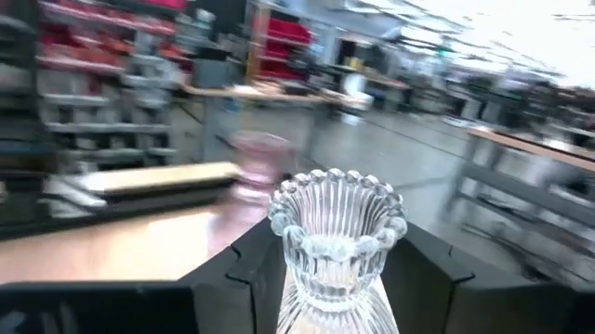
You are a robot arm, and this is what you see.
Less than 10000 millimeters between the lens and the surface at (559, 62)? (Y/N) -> Y
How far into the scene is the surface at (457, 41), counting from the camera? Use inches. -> That's 205.7 inches.
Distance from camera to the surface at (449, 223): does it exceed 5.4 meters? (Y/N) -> N
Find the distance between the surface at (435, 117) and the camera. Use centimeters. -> The depth is 576.8 centimeters.
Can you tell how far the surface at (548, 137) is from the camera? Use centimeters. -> It's roughly 235.7 centimeters from the lens.
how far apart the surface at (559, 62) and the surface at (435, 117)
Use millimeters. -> Best guess: 1962 millimeters.
